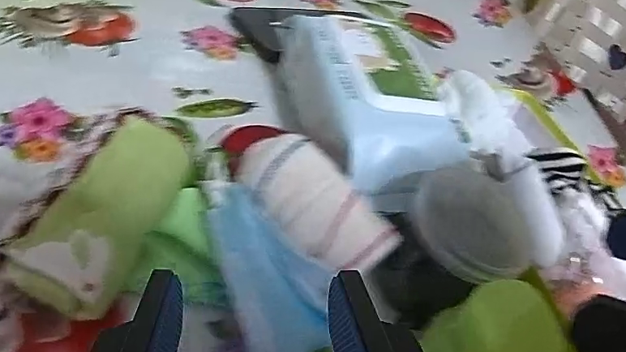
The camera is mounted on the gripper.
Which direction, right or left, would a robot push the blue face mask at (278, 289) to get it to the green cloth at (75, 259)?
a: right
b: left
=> b
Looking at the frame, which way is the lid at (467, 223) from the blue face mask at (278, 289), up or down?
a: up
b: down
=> a
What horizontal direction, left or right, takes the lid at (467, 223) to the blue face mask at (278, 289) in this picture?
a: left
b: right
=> a
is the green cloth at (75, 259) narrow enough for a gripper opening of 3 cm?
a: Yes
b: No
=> b
